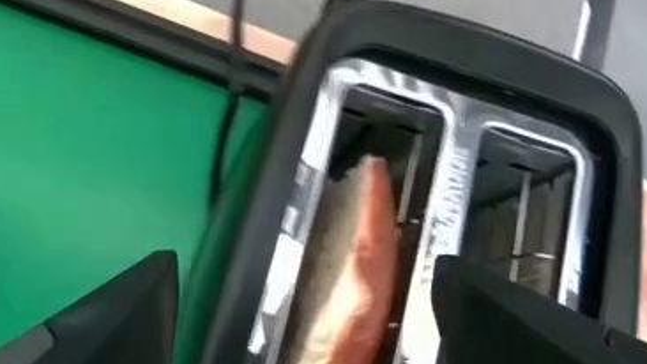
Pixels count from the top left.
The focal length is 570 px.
(1) So how far away from us is the point at (x=145, y=48) in this picture? In meters, please. Leave out the unit.
Solution: 0.323
(2) Work out whether the point at (x=630, y=7) or the point at (x=527, y=278) is the more distant one.
Solution: point at (x=630, y=7)
(3) Tell which is farther away: the point at (x=326, y=82) or the point at (x=483, y=357).
Solution: point at (x=326, y=82)
(4) For this image, is the camera closer to the point at (x=228, y=122) or not, when compared with the point at (x=582, y=41)? (yes/no)
Solution: Yes
(5) How far is the point at (x=630, y=7) to the point at (x=145, y=48)? In meters, please. Leave out the unit.
Solution: 1.476
(6) I want to know how far the point at (x=483, y=357) is from the point at (x=582, y=41). In meters, please. Leave out the unit.
Solution: 1.507
